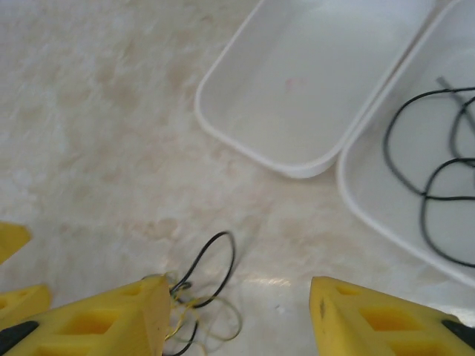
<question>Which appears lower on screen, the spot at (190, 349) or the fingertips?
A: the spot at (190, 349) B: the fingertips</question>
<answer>A</answer>
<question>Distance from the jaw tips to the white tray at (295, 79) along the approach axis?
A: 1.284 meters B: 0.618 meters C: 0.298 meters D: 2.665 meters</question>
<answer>C</answer>
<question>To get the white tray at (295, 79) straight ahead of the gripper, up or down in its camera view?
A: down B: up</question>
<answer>B</answer>
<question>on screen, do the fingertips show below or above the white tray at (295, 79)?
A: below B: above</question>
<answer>A</answer>
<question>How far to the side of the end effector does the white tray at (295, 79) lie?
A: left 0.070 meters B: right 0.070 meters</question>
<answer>B</answer>
